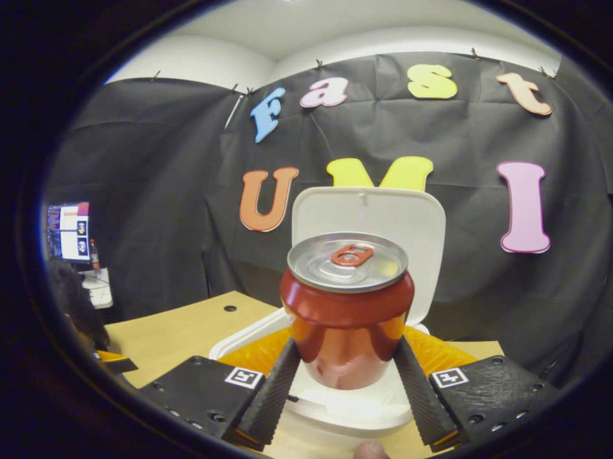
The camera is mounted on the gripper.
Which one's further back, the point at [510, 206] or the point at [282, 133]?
point at [282, 133]
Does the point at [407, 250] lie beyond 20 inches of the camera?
Nope.
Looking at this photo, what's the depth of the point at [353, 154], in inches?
25.6
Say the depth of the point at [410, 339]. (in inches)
3.9
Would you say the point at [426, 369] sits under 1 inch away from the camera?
Nope.
